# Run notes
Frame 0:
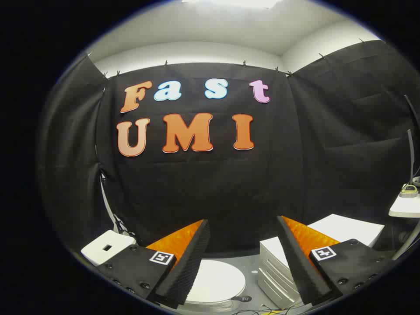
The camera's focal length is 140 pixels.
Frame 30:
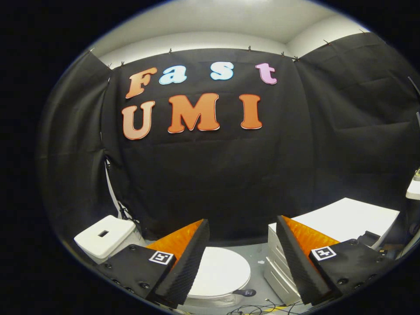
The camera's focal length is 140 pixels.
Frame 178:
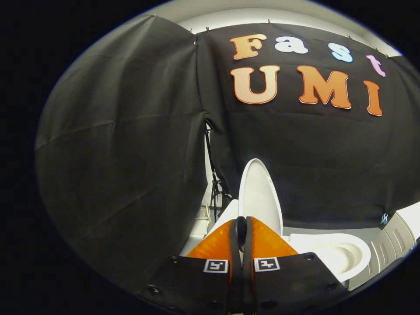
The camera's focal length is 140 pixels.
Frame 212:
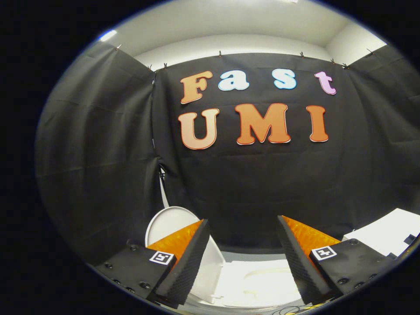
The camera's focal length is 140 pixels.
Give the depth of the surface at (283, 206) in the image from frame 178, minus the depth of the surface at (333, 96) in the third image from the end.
450 mm
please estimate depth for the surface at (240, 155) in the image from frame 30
1075 mm
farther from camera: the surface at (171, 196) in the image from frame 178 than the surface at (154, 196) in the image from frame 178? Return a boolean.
True
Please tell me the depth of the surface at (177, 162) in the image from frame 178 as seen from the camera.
1115 mm
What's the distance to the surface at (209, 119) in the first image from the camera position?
1075 mm
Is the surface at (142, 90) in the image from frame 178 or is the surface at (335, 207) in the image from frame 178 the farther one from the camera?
The surface at (335, 207) in the image from frame 178
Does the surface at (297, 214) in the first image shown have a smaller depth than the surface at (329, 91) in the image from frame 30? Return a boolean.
False
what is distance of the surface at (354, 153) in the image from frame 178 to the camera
624 mm
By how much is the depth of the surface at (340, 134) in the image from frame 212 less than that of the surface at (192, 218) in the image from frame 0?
386 mm
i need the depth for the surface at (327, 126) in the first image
827 mm
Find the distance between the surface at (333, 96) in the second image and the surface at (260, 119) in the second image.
692 mm
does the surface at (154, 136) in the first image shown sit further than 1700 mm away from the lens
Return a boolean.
False
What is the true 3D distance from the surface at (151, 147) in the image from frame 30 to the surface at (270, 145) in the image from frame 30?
959 mm
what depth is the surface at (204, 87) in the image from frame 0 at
1059 mm
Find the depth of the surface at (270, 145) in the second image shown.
1054 mm
